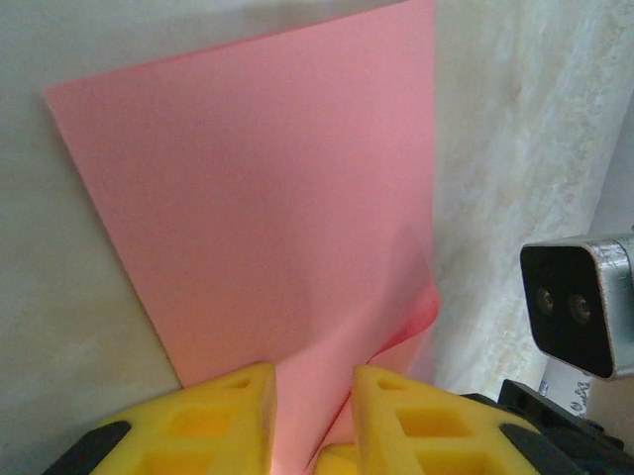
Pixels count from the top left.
The distance from the camera to the surface at column 468, row 39 is 12.3 cm.
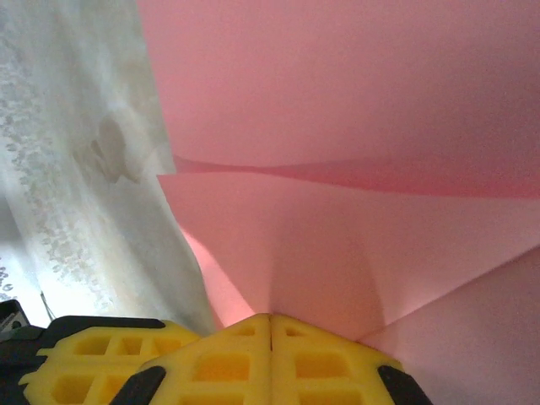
The distance from the camera to the surface at column 177, row 83 is 9.1 cm.
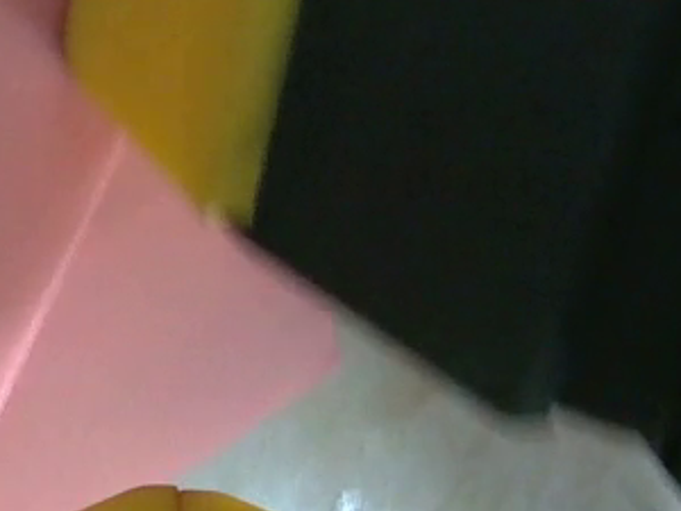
The distance from the camera to the surface at column 450, row 334 is 8.8 cm.
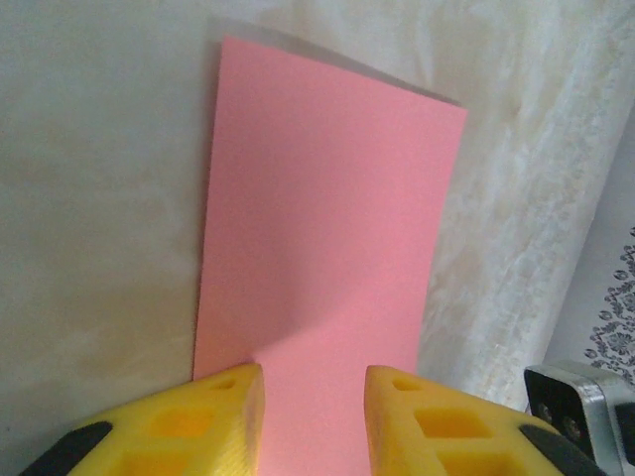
The distance from the camera to the surface at column 375, row 276 is 12.1 cm.
